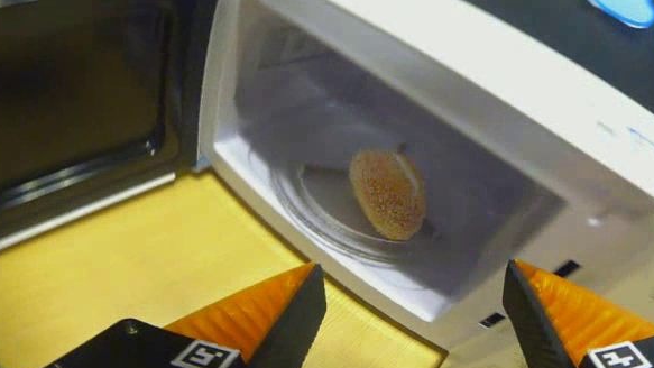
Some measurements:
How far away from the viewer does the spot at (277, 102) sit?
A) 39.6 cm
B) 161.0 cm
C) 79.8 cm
A
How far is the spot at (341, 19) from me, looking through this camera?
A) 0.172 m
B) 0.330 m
A
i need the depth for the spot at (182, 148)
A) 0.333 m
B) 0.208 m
A
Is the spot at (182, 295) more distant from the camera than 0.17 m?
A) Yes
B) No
A
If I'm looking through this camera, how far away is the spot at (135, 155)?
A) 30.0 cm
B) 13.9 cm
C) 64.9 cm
A
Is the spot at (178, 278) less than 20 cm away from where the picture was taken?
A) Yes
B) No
B
